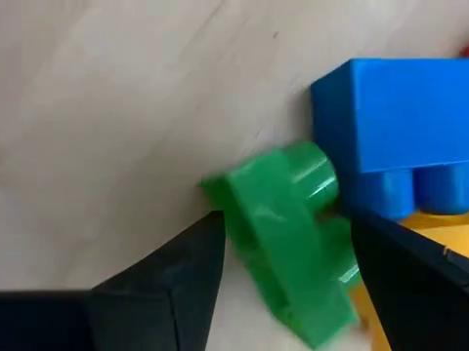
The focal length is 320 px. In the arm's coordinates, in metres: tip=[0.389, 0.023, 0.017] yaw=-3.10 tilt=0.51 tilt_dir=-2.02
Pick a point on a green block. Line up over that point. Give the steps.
Green block: at (272, 194)
Going straight down, the gripper lands at: (285, 229)
Error right in the image ≈ -0.009 m
Error up in the image ≈ 0.011 m
Image right, in the arm's axes = (cos(yaw), sin(yaw)) = (cos(-3.10), sin(-3.10)) = (-0.999, -0.042)
Image up, in the arm's axes = (-sin(yaw), cos(yaw)) = (0.042, -0.999)
Move = error right · image right + error up · image up = -0.009 · (-0.999, -0.042) + 0.011 · (0.042, -0.999) = (0.009, -0.011) m
Target = tip + move = (0.389, 0.023) + (0.009, -0.011) = (0.398, 0.012) m
Distance to move = √(0.009² + (-0.011)²) = 0.014 m
Lined up already (within 0.02 m)? 0.014 < 0.02, so yes
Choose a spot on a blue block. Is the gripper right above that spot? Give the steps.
Blue block: at (408, 112)
Going straight down, the gripper lands at: (285, 229)
Error right in the image ≈ 0.040 m
Error up in the image ≈ 0.039 m
Image right, in the arm's axes = (cos(yaw), sin(yaw)) = (cos(-3.10), sin(-3.10)) = (-0.999, -0.042)
Image up, in the arm's axes = (-sin(yaw), cos(yaw)) = (0.042, -0.999)
Move = error right · image right + error up · image up = 0.040 · (-0.999, -0.042) + 0.039 · (0.042, -0.999) = (-0.038, -0.041) m
Target = tip + move = (0.389, 0.023) + (-0.038, -0.041) = (0.351, -0.018) m
Distance to move = √((-0.038)² + (-0.041)²) = 0.056 m
Lined up (within 0.02 m)? 0.056 ≥ 0.02, so no
